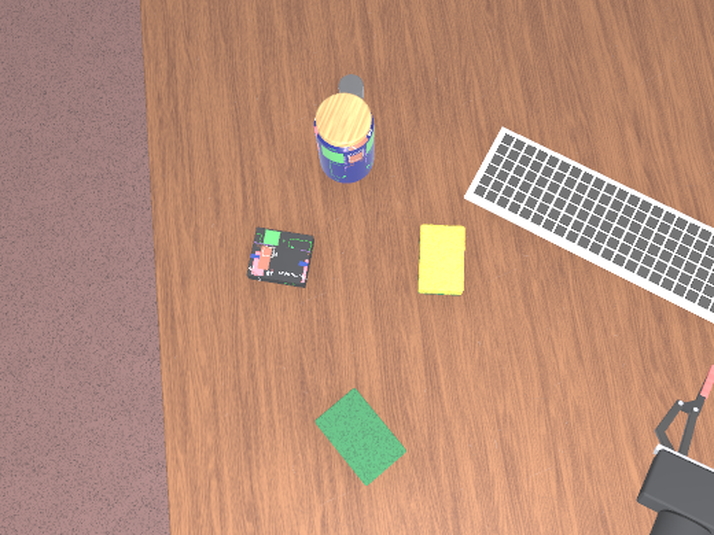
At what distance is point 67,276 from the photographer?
1932mm

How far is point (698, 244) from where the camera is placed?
1.171 m

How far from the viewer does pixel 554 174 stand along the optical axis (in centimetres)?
120.6

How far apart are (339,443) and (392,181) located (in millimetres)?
405

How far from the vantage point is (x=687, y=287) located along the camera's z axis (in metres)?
1.159

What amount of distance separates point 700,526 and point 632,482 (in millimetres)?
375

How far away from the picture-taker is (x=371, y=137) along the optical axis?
111.2cm

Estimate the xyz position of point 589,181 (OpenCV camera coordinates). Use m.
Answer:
(0.353, -0.130, 1.199)

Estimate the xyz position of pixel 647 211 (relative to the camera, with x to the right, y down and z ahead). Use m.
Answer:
(0.434, -0.083, 1.185)

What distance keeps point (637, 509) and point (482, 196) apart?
0.493 meters

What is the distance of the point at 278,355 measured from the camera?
3.810 ft

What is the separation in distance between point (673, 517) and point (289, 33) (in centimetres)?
91.9

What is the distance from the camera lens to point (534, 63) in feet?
4.158

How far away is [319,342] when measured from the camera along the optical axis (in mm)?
1165

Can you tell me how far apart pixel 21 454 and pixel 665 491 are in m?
1.531

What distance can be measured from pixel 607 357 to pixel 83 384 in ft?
4.090

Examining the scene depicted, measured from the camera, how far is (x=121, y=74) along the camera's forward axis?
2.063m

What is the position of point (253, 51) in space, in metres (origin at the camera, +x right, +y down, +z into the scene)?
(-0.169, -0.353, 1.284)
